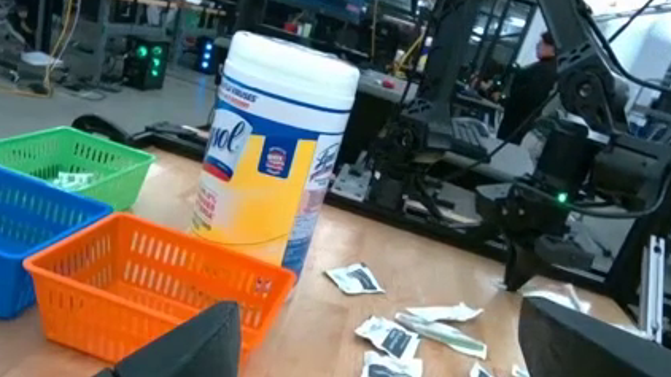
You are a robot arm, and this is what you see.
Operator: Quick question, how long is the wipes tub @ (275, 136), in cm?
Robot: Roughly 15.7 cm.
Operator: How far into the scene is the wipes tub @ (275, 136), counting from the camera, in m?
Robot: About 0.370 m from the camera.
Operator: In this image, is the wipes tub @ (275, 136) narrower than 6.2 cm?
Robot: Nope.
